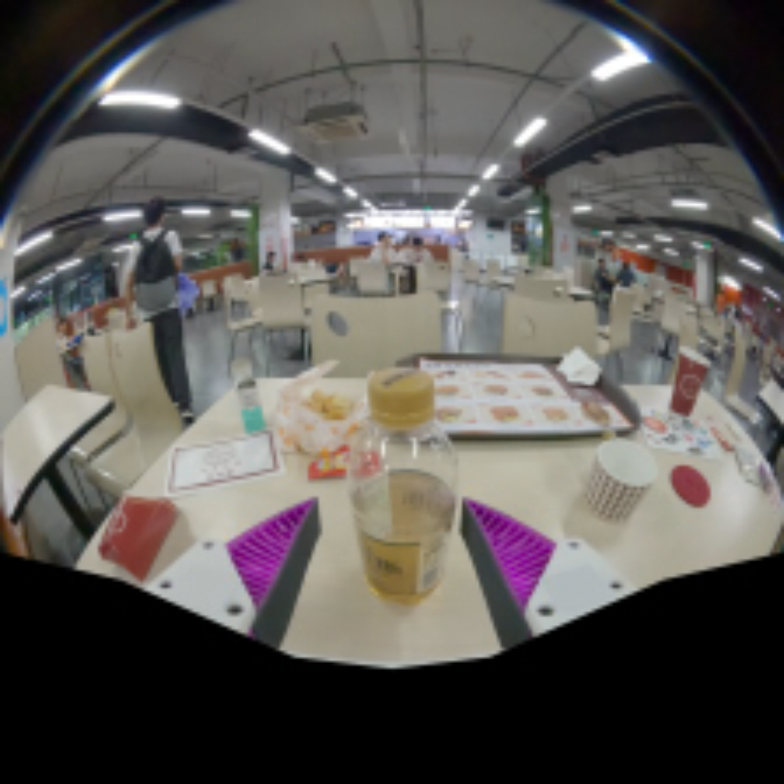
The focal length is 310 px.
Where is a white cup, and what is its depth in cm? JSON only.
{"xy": [617, 488], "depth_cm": 22.3}
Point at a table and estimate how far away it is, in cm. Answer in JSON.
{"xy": [491, 481], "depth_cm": 31.9}
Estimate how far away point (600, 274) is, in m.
4.892
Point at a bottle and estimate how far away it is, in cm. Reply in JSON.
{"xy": [407, 502], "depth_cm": 13.8}
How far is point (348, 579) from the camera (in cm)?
21.5
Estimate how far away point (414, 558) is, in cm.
15.6
